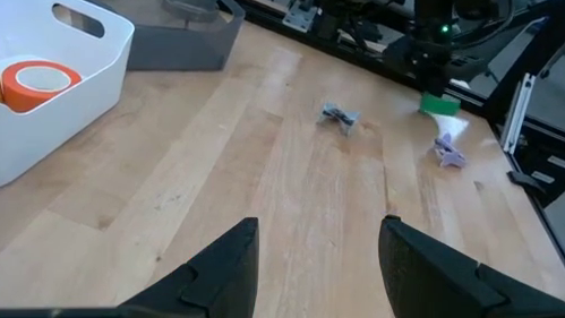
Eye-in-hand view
In terms of depth, which comes first from the camera: the surface at (x=103, y=45) or the surface at (x=167, y=294)?
Answer: The surface at (x=167, y=294).
In terms of depth, which comes first from the camera: the surface at (x=150, y=125) or the surface at (x=354, y=9)?
Answer: The surface at (x=150, y=125).
In terms of depth, which comes first from the camera: the surface at (x=524, y=63) or the surface at (x=198, y=301)?
Answer: The surface at (x=198, y=301).
distance from camera to the surface at (x=170, y=84)?
Answer: 44.2 cm.
Any idea how far the surface at (x=167, y=294) is from the surface at (x=103, y=45)?
Answer: 36.6 cm.
If I drew a straight line from the surface at (x=354, y=9) to the surface at (x=170, y=84), how long would it be?
Answer: 40.6 cm.
Report the point-to-point distance between the surface at (x=150, y=125) and the surface at (x=198, y=301).
Answer: 34.1 cm.
